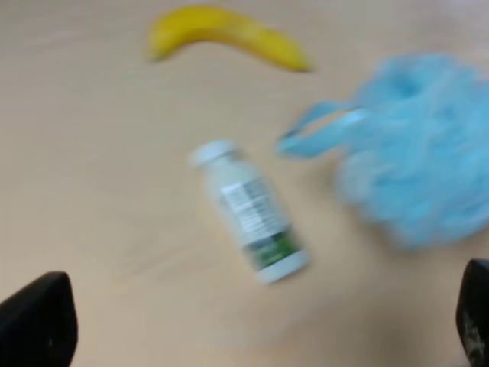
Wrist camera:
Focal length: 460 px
How far ahead, along the approach direction, is the yellow banana from the gripper fingers in centimeters?
44.7 centimeters.
Along the gripper's forward direction, how far do the fingertips have left to the white bottle in centimeters?
28.1 centimeters.
How much left-right adjustment before the fingers are lined up with the yellow banana in centimeters?
Left: 2.3 centimeters.
